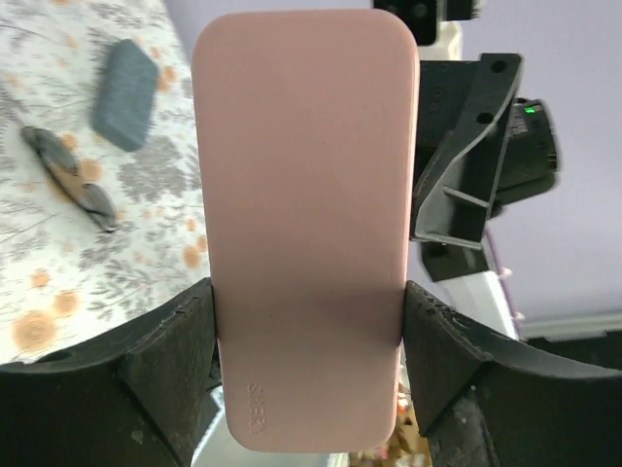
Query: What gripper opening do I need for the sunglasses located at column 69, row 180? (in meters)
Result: 0.032 meters
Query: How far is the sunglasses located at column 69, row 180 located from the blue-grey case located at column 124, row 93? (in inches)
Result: 5.9 inches
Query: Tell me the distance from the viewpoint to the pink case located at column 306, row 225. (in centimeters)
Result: 13.1 centimeters
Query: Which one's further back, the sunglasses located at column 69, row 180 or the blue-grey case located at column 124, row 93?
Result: the blue-grey case
